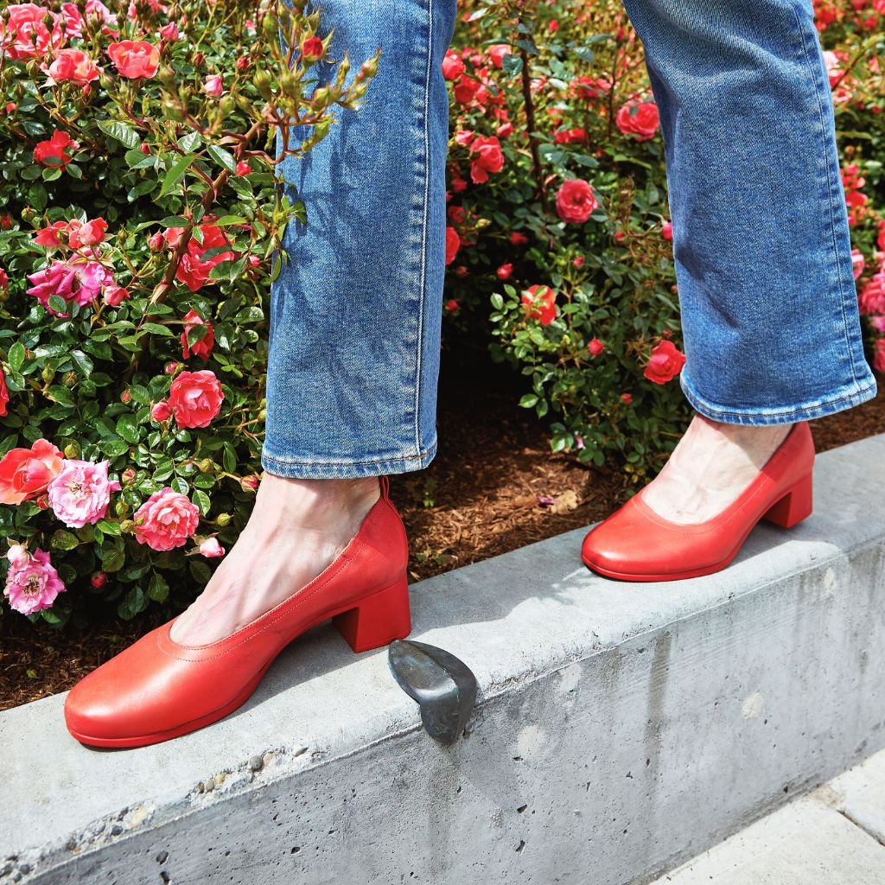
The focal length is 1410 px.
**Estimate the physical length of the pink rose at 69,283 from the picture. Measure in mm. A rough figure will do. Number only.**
60

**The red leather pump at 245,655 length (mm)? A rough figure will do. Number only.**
239

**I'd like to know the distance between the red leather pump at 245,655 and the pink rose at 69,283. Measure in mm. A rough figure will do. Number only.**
295

